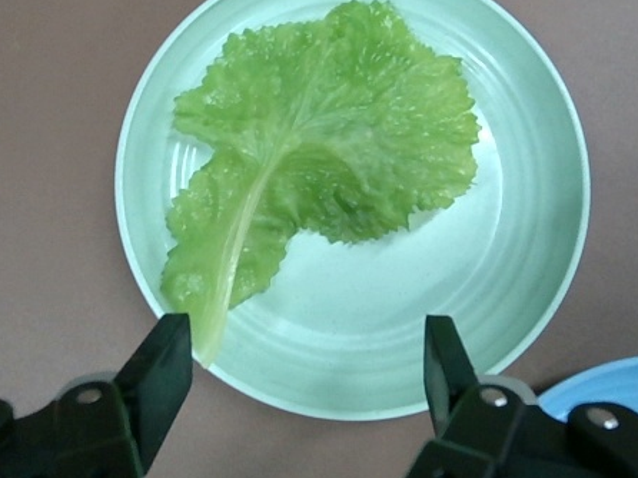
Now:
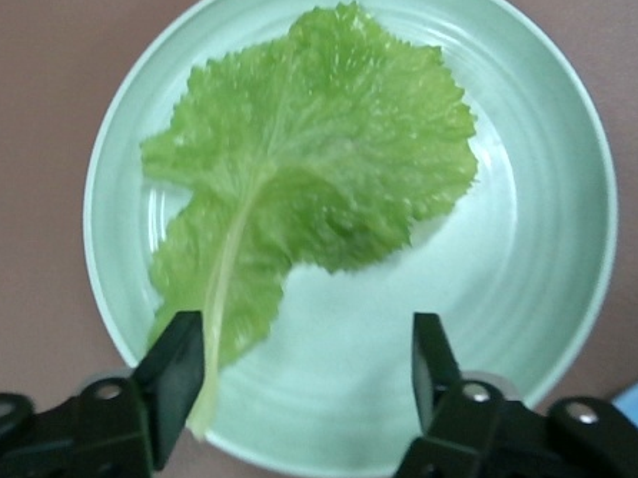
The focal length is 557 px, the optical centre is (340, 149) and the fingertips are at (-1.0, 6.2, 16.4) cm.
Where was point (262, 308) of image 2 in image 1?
[266, 263]
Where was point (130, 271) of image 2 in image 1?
[150, 211]
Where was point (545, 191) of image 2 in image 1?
[527, 201]
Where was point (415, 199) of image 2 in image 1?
[421, 191]
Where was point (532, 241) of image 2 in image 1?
[509, 242]
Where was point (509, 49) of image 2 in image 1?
[518, 70]
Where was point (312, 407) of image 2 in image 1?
[299, 355]
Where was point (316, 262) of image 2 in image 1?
[319, 231]
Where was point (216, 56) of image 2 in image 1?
[253, 27]
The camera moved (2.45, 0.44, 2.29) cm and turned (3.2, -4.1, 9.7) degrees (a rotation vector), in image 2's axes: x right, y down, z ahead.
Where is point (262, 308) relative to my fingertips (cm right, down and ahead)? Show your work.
Same point in image 1: (266, 263)
Lens distortion: small
With the camera's turn undone = (266, 263) rotated by (-3.2, 4.1, -9.7) degrees = (328, 303)
Parallax in x = 328 - 262 = 66 px
Pixels from centre = 328 - 340 = -12 px
Depth = (focal length · move right - pixels from centre · move ahead) / parallax = (557 · 2.45 - (-12) · 2.29) / 66 = (1364.65 - (-27.48)) / 66 = 1392.13 / 66 = 21.1 cm
Right of the camera = (x - centre x) · depth / focal length = (262 - 340) · 21.1 / 557 = -3.0 cm
Down from the camera = (y - centre y) · depth / focal length = (308 - 149) · 21.1 / 557 = 6.0 cm
Offset = (right, down, depth) - fingertips = (-3.0, 6.0, 21.1) - (-1.0, 6.2, 16.4) = (-2.0, -0.2, 4.7) cm
Between the fingers? no
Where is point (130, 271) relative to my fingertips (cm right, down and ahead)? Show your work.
Same point in image 1: (150, 211)
Lens distortion: small
With the camera's turn undone = (150, 211) rotated by (-3.2, 4.1, -9.7) degrees = (207, 269)
Parallax in x = 207 - 130 = 77 px
Pixels from centre = 207 - 340 = -133 px
Depth = (focal length · move right - pixels from centre · move ahead) / parallax = (557 · 2.45 - (-133) · 2.29) / 77 = (1364.65 - (-304.57)) / 77 = 1669.22 / 77 = 21.7 cm
Right of the camera = (x - centre x) · depth / focal length = (130 - 340) · 21.7 / 557 = -8.2 cm
Down from the camera = (y - centre y) · depth / focal length = (271 - 149) · 21.7 / 557 = 4.8 cm
Offset = (right, down, depth) - fingertips = (-8.2, 4.8, 21.7) - (-1.0, 6.2, 16.4) = (-7.2, -1.4, 5.3) cm
Between the fingers? no
